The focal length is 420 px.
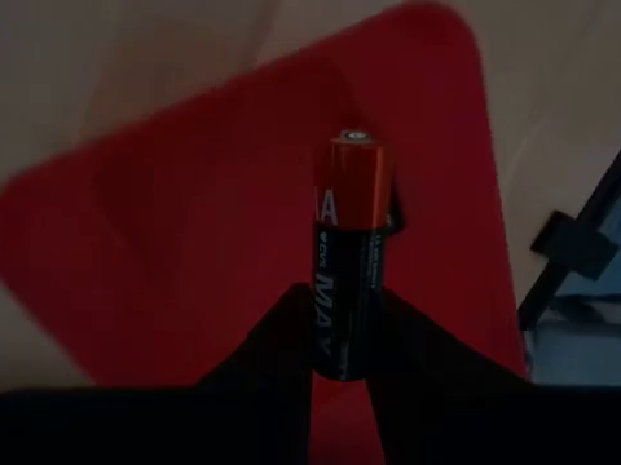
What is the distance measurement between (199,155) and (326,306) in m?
0.10

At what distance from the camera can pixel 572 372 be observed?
27.9cm

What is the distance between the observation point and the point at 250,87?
157 millimetres

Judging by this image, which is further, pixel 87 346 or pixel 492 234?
pixel 492 234

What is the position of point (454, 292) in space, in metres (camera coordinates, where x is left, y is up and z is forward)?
(-0.077, -0.032, 0.226)

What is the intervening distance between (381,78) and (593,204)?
0.15 meters

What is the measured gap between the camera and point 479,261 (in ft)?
0.74

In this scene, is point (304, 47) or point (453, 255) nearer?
point (304, 47)

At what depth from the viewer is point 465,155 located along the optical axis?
198mm

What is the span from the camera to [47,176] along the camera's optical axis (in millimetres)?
145

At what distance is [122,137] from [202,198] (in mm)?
36

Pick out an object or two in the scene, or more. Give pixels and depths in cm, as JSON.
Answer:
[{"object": "battery", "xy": [349, 246], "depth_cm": 7.5}]

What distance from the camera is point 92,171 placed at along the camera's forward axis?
15.0 centimetres

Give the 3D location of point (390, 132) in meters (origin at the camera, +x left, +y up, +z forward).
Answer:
(-0.034, 0.043, 0.181)

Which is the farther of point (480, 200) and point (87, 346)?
point (480, 200)

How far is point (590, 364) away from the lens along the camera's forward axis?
282 mm

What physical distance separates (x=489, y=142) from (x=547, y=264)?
8.7 cm

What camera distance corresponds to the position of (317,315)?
0.266ft
